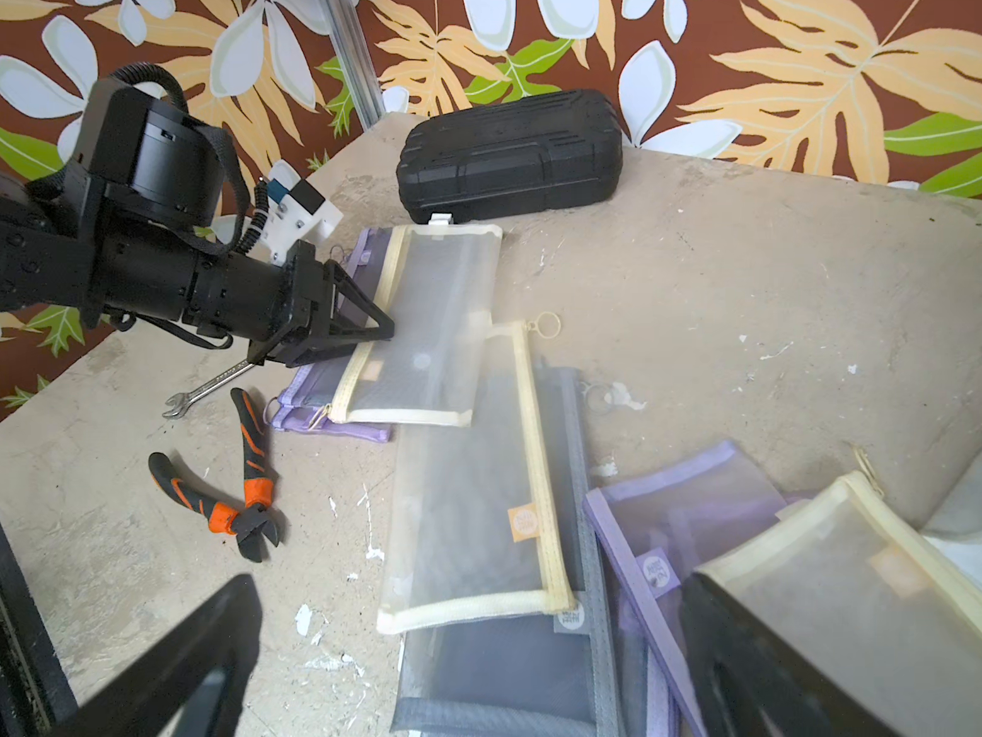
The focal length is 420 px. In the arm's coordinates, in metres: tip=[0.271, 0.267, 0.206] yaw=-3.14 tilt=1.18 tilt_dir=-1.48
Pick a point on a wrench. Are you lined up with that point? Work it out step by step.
Wrench: at (182, 399)
Going straight down, the gripper lands at: (533, 685)
Gap right in the image ≈ -0.332 m
Gap up in the image ≈ 0.220 m
Image right, in the arm's axes = (cos(yaw), sin(yaw)) = (cos(-3.14), sin(-3.14)) = (-1.000, -0.002)
Image up, in the arm's axes = (-sin(yaw), cos(yaw)) = (0.002, -1.000)
Move = gap right * image right + gap up * image up = -0.332 * (-1.000, -0.002) + 0.220 * (0.002, -1.000) = (0.332, -0.219) m
Target = tip + move = (0.271, 0.267) + (0.332, -0.219) = (0.603, 0.048) m
Distance to move = sqrt(0.332^2 + (-0.219)^2) = 0.398 m
Lined up (within 0.02 m)? 0.398 >= 0.02, so no
